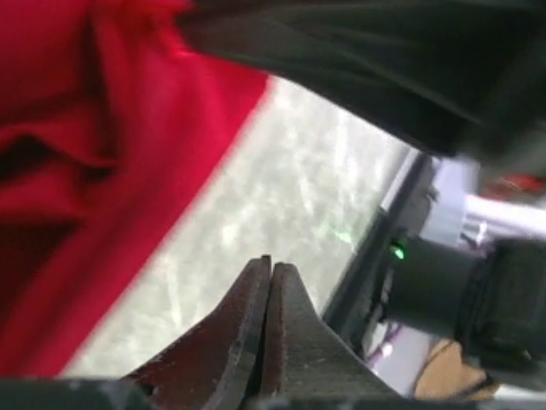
Depth reading at the surface at x=394, y=110? around 15.8 cm
Find which of the surface at x=193, y=306 and the surface at x=362, y=0 lies farther from the camera. the surface at x=193, y=306
From the camera, how far is the surface at x=4, y=333? around 13.3 cm
How far is the surface at x=108, y=373 located from the surface at x=137, y=82? around 9.5 cm
The surface at x=447, y=306 is how far from the surface at x=362, y=0? around 31.3 cm
How far is the surface at x=4, y=333 located from the surface at x=394, y=110? around 10.4 cm
How far into the scene is the surface at x=108, y=373, counting from the camera? around 19.8 cm
hey which is further back, the surface at x=137, y=82 or the surface at x=447, y=306 the surface at x=447, y=306
